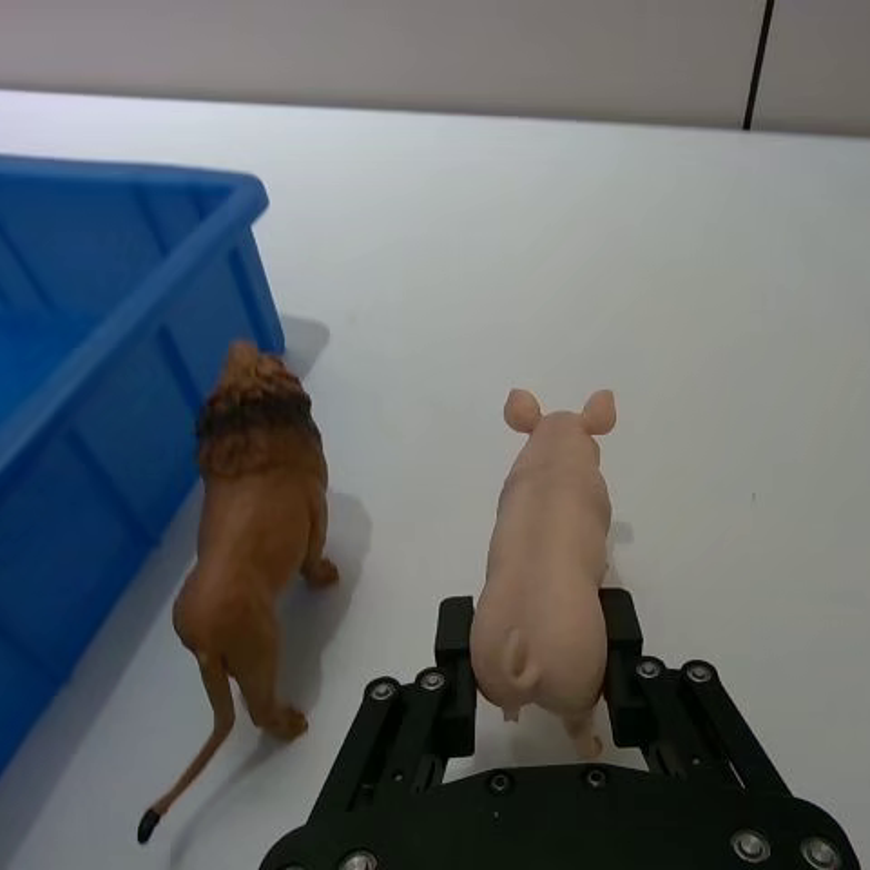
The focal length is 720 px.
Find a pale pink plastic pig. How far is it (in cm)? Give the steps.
Location: (546, 524)
Edge pixels: (485, 569), (605, 574)
Size in the image = sqrt((605 - 485)^2 + (574 - 569)^2) = 120 px
True size: about 2.7 cm
Distance from the camera = focal length * true size / size in the image = 720 * 2.7 / 120 = 16.2 cm
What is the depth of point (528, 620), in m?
0.152
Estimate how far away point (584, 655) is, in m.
0.150
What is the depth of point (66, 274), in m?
0.303
